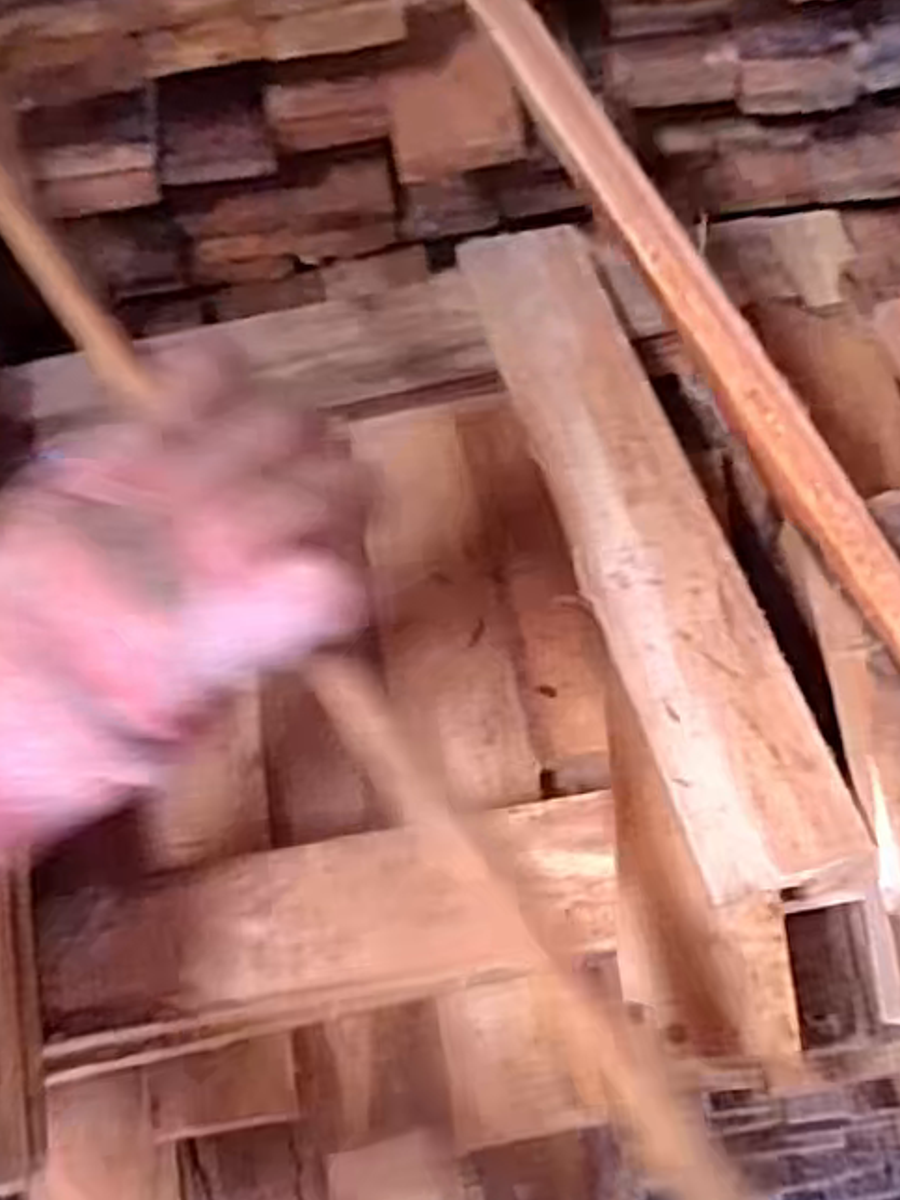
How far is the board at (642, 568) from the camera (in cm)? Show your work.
Opposite edges: (518, 234), (805, 902)
Actual span: about 33.7 cm
Apparent span = sqrt((805 - 518)^2 + (902 - 234)^2) = 727 px
Focal length: about 1150 px
Depth = focal length * actual span / apparent span = 1150 * 33.7 / 727 = 53.3 cm
